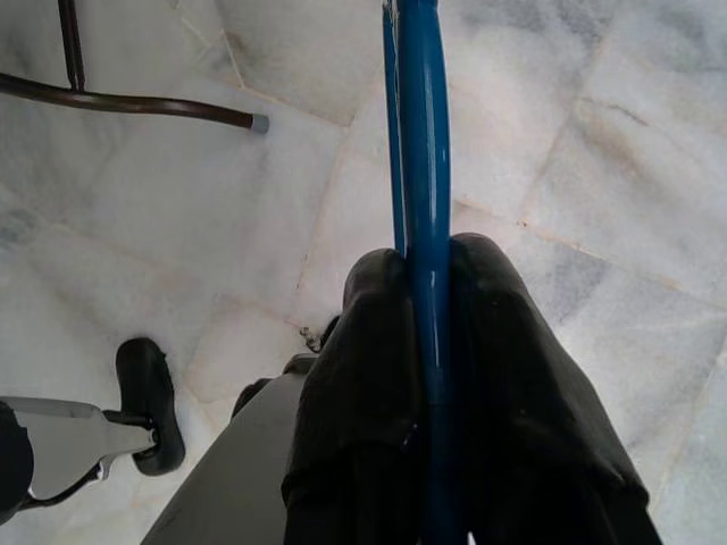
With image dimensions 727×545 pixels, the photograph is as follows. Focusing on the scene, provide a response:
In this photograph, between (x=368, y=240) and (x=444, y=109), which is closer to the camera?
(x=444, y=109)

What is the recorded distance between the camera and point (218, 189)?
66.1 cm

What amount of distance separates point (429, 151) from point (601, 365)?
25.57 inches

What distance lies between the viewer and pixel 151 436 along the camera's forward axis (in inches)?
23.49

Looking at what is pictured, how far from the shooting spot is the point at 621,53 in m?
0.641

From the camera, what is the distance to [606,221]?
63.1cm

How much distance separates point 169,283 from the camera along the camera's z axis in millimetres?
661

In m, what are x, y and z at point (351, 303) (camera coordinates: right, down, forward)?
(-0.002, 0.006, 0.073)

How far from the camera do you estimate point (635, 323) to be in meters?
0.626

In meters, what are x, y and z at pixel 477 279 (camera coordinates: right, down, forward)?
(0.019, 0.002, 0.076)

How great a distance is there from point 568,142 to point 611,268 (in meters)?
0.183

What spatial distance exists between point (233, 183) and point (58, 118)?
11.39 inches

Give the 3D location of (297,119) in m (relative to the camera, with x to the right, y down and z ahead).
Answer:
(-0.095, -0.208, 0.658)

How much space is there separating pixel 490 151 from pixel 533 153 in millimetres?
60

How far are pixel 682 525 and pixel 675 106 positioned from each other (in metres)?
0.566

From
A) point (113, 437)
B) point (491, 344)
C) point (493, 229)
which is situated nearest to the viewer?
point (491, 344)

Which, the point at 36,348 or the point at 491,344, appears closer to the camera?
the point at 491,344

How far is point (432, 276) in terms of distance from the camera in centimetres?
7.9

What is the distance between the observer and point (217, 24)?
677 millimetres

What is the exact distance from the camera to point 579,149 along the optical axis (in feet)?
2.090

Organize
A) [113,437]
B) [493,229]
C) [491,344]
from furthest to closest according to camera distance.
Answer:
1. [493,229]
2. [113,437]
3. [491,344]

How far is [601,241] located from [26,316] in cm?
82.8
